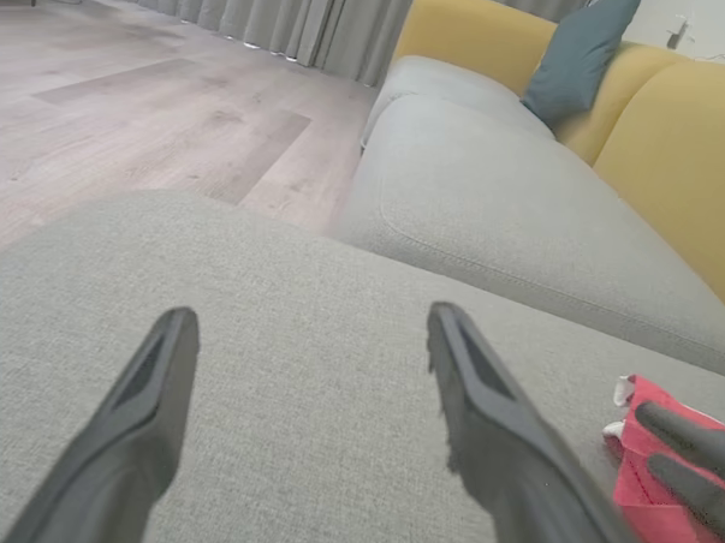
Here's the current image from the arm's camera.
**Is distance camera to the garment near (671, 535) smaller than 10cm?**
No.

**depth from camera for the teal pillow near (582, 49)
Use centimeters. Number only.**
188.8

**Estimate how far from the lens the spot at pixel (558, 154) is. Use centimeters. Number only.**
145.6

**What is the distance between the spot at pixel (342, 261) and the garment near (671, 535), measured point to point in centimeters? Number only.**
31.6

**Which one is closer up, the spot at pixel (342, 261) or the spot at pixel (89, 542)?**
spot at pixel (89, 542)

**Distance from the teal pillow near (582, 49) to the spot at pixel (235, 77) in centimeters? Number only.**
154.7

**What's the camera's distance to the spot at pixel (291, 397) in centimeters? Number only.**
32.1

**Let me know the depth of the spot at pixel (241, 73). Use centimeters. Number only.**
280.7

